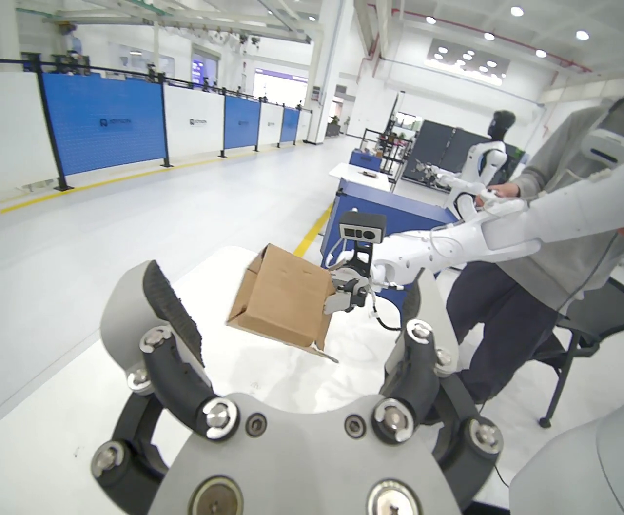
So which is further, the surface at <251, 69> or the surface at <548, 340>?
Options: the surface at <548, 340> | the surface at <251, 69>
the surface at <251, 69>

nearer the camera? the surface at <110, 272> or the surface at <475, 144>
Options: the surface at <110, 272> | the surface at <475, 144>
the surface at <110, 272>

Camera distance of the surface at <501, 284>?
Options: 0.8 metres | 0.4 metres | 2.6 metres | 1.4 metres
0.8 metres

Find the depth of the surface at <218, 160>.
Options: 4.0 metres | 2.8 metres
4.0 metres

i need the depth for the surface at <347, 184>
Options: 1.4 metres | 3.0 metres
1.4 metres

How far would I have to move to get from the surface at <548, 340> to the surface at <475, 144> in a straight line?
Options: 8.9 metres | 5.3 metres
5.3 metres

